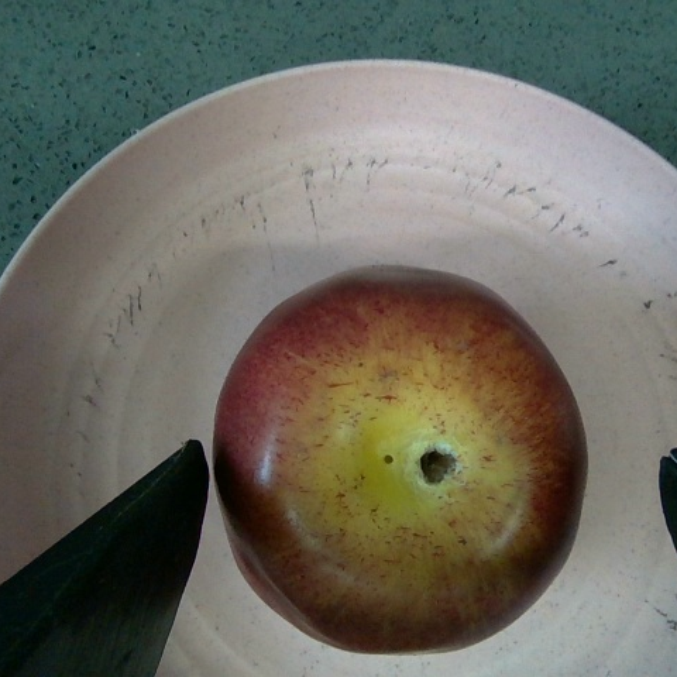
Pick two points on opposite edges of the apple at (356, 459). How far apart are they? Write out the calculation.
Actual size ~ 6.6 cm
Edges: (213, 459), (586, 459)
Size in the image = 586 - 213 = 373 px
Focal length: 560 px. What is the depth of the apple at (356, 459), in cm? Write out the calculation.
Distance = focal length * actual size / size in the image = 560 * 6.6 / 373 = 9.9 cm
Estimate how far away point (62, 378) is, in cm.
14.9
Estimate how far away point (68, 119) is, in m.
0.191
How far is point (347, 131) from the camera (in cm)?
18.2
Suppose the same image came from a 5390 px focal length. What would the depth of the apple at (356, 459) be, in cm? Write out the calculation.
Distance = focal length * actual size / size in the image = 5390 * 6.6 / 373 = 95.4 cm
